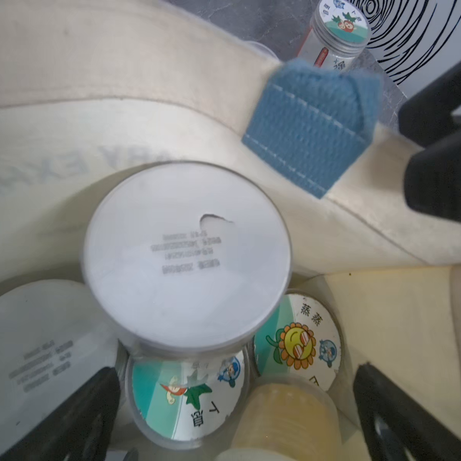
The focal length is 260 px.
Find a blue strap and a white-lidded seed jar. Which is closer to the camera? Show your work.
Blue strap: at (311, 127), depth ≈ 9.0 cm
White-lidded seed jar: at (339, 32), depth ≈ 34.0 cm
Depths: 9.0 < 34.0
Closer to the camera: blue strap
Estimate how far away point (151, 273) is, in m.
0.096
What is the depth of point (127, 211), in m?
0.100
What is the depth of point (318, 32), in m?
0.351
